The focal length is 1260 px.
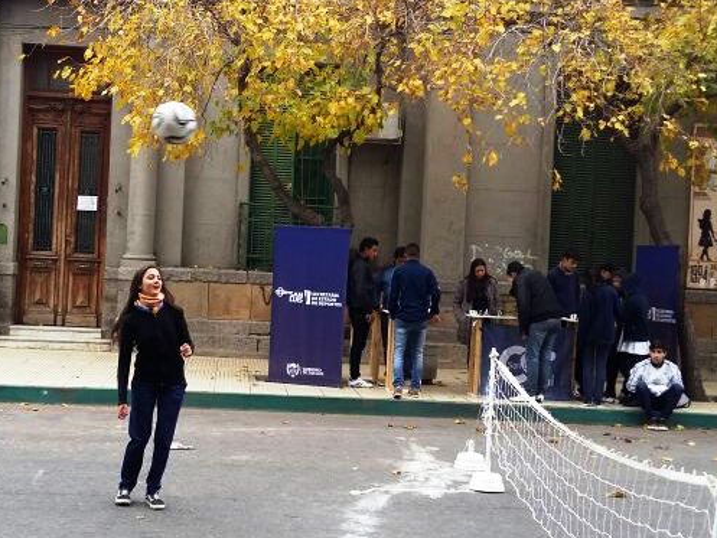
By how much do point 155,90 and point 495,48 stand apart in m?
5.10

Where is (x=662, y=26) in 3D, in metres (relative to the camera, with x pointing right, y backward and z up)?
(3.82, -16.03, 3.04)

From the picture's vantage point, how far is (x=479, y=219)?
1998cm

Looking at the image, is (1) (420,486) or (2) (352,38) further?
(2) (352,38)

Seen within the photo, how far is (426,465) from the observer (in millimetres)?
11127

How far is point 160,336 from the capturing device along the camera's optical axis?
8750 millimetres

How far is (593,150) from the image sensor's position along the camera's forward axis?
20597mm

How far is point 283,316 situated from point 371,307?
130 cm

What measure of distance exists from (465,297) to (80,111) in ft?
24.3

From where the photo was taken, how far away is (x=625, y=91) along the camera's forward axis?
1697cm

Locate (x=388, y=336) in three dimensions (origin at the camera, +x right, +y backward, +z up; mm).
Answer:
(401, -16754, -903)

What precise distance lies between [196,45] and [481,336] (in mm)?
5162

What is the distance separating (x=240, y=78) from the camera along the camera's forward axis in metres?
16.0

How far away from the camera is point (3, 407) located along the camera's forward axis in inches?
554

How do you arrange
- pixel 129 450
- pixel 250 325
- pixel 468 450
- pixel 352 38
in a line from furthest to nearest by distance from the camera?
pixel 250 325 → pixel 352 38 → pixel 468 450 → pixel 129 450

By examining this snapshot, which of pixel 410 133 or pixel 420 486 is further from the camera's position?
pixel 410 133

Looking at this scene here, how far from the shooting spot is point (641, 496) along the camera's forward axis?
31.5 ft

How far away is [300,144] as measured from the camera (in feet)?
54.8

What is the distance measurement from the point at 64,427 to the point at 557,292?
6553mm

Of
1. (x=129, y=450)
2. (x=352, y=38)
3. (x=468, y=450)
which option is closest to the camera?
(x=129, y=450)

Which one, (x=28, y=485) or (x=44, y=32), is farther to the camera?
(x=44, y=32)

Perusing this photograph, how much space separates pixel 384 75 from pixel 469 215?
4.42 meters

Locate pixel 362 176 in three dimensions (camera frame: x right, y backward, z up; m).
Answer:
(0.07, -20.35, 1.49)
